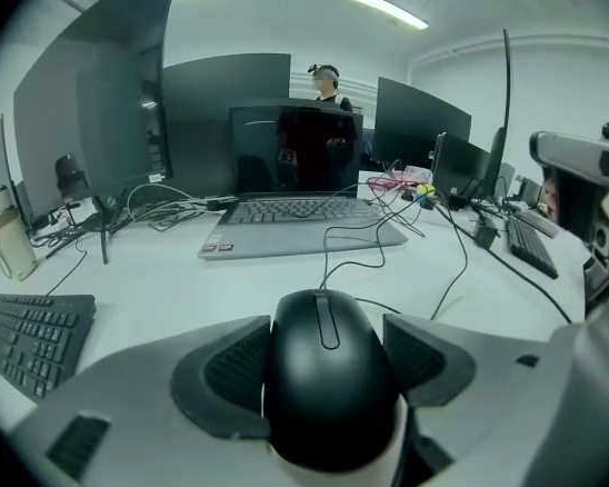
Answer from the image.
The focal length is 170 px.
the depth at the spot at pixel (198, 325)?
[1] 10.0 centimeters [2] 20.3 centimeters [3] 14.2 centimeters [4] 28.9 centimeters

[3] 14.2 centimeters

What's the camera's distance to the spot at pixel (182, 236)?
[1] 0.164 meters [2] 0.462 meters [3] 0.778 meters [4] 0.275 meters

[4] 0.275 meters

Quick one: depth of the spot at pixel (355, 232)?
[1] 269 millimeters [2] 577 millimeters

[1] 269 millimeters

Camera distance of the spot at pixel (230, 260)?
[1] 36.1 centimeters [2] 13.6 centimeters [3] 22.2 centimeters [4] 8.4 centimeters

[3] 22.2 centimeters

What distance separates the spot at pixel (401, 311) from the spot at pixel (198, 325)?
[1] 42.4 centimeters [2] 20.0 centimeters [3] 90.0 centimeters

[2] 20.0 centimeters

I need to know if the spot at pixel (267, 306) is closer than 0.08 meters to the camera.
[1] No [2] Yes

[1] No

